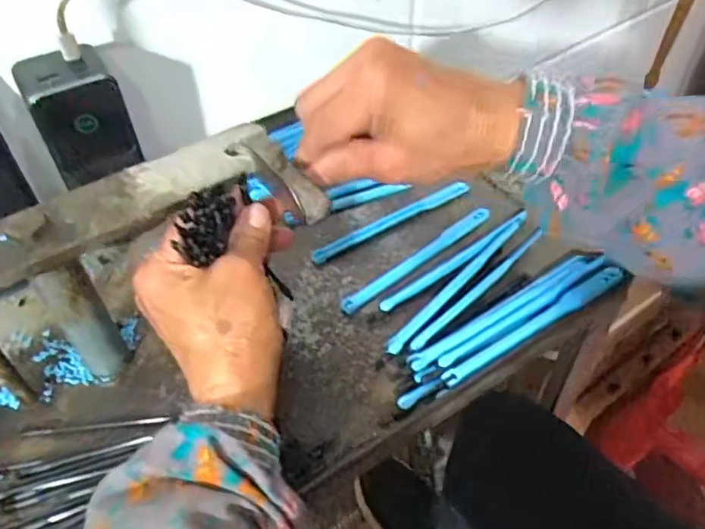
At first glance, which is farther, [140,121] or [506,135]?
[140,121]

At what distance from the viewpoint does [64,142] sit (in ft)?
1.202

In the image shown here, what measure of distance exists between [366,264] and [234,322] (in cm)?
16.5

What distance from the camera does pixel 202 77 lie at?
0.462 meters

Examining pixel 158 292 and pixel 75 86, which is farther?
pixel 75 86

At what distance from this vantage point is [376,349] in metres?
0.371

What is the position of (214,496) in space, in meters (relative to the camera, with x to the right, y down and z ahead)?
(-0.054, 0.092, 0.229)

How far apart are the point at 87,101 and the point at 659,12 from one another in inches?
32.70

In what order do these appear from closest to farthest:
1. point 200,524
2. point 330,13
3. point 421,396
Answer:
1. point 200,524
2. point 421,396
3. point 330,13

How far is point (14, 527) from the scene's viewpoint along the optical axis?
0.976 ft

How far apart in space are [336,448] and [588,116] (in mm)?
219

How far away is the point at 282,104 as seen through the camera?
500 mm

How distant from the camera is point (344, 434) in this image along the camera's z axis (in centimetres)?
33.3

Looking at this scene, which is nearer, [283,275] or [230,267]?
[230,267]

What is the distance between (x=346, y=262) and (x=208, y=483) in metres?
0.219

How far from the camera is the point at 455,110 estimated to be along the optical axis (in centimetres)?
27.9

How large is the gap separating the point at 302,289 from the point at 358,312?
0.046m

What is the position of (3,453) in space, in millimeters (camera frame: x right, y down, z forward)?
(-198, 107, 331)

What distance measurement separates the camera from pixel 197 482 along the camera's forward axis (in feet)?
0.766

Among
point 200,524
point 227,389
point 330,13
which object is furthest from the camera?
point 330,13

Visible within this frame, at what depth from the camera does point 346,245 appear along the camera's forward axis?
43.1 centimetres

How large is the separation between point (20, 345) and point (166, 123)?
0.200 meters

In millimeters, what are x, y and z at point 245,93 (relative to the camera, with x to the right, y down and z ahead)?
(-89, -141, 481)
